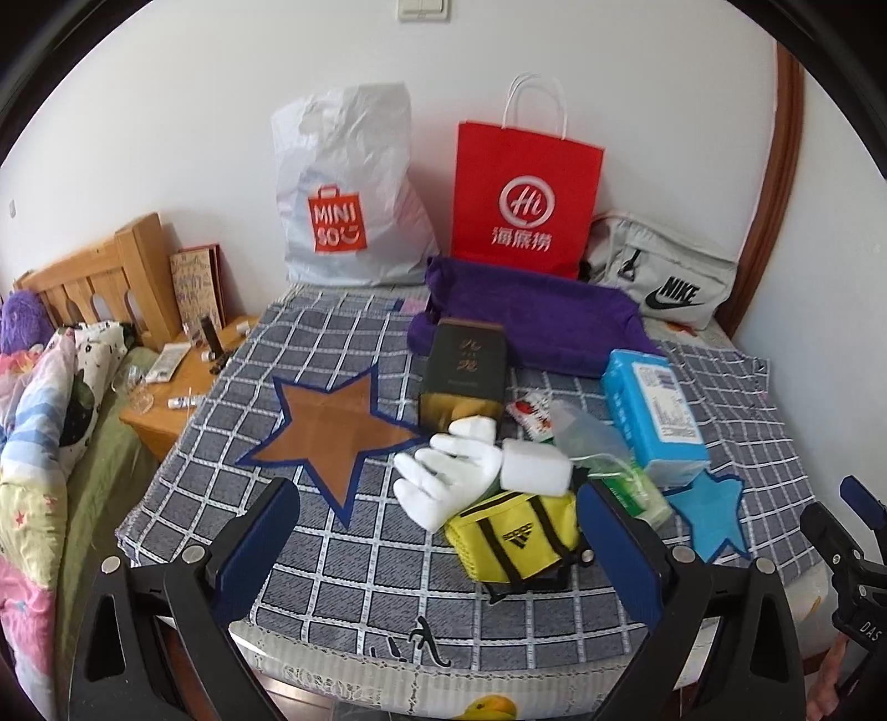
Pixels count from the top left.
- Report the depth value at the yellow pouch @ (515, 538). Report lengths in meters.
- Depth: 0.248 meters.
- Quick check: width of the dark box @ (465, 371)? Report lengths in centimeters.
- About 7.8 centimeters, judging by the image.
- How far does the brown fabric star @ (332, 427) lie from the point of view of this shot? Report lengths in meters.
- It's 0.338 meters away.
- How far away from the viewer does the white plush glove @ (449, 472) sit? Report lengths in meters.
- That's 0.280 meters.
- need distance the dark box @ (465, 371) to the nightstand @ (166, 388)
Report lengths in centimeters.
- Roughly 67.5 centimeters in a straight line.
